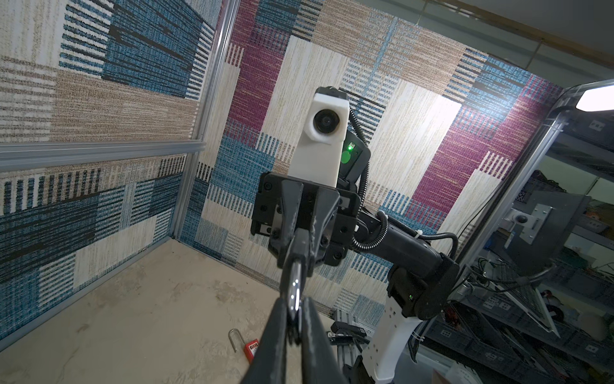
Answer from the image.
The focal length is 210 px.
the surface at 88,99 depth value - 42 centimeters
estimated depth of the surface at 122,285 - 61 centimeters
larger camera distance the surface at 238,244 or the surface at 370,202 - The surface at 238,244
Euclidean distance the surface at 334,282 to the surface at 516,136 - 74 centimeters
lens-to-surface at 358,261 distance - 80 centimeters
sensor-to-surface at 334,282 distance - 84 centimeters
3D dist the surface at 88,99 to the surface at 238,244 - 62 centimeters
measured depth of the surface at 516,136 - 65 centimeters
